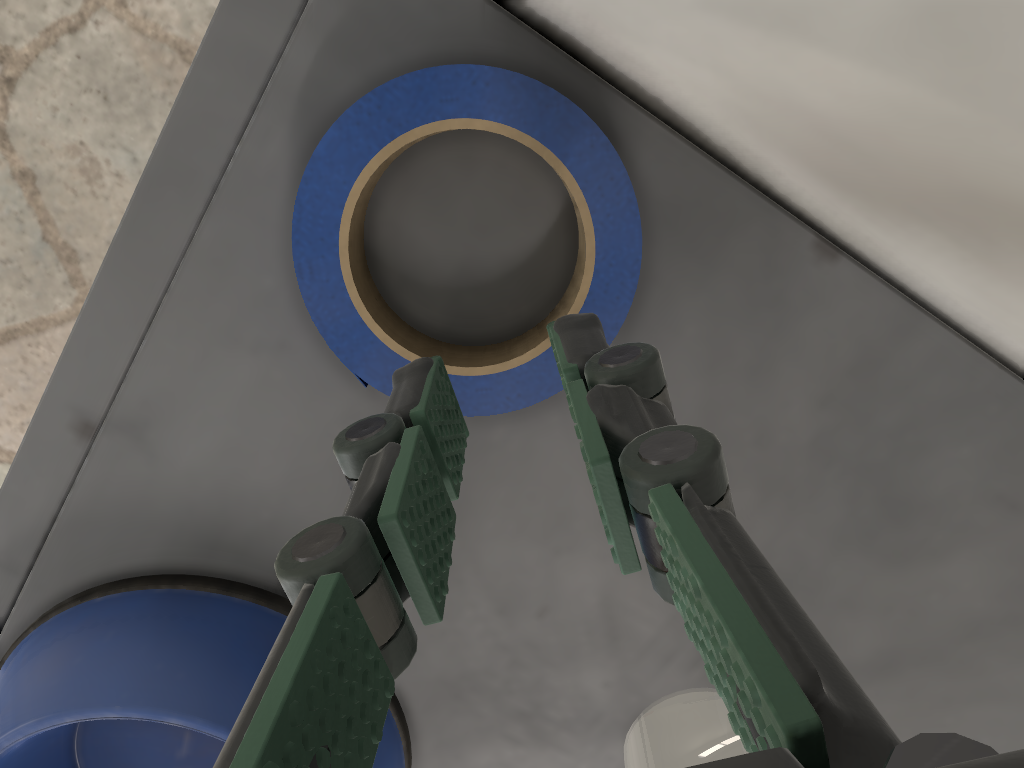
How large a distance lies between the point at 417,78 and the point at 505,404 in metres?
0.107

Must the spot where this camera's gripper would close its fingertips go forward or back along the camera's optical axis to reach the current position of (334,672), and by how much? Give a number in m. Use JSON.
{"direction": "back", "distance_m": 0.070}

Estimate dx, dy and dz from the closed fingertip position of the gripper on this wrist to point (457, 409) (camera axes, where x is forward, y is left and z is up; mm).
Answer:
(17, 13, 0)

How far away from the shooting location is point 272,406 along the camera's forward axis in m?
0.275

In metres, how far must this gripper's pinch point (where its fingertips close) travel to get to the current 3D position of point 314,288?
0.098

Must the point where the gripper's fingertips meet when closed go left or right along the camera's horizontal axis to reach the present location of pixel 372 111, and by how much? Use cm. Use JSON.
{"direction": "left", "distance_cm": 4.1}

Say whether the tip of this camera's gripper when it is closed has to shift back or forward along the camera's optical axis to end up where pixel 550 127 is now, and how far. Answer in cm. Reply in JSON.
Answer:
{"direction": "forward", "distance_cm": 4.7}

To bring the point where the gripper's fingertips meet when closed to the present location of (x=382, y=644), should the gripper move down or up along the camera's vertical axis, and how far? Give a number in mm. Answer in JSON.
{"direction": "down", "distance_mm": 35}

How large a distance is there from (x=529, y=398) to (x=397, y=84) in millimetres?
107

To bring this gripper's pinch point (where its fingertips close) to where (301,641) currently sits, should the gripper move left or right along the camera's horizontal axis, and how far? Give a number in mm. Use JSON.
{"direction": "left", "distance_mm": 27}

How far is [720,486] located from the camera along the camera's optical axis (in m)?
0.107

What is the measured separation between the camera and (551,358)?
242mm

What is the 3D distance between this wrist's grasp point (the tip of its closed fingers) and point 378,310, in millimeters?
95

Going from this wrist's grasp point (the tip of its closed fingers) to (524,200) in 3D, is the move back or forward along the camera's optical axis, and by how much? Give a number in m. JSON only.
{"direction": "forward", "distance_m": 0.079}

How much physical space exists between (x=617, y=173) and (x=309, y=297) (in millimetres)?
106

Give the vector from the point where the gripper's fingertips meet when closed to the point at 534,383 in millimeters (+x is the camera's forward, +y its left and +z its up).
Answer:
(75, -9, 7)

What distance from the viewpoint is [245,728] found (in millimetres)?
85

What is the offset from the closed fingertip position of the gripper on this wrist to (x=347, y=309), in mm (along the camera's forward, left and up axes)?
(66, 53, 32)

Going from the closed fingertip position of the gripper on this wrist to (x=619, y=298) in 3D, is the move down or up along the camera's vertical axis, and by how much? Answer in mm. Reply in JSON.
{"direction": "up", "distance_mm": 35}

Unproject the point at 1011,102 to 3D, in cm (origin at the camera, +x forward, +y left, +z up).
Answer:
(7.7, -5.4, 3.0)
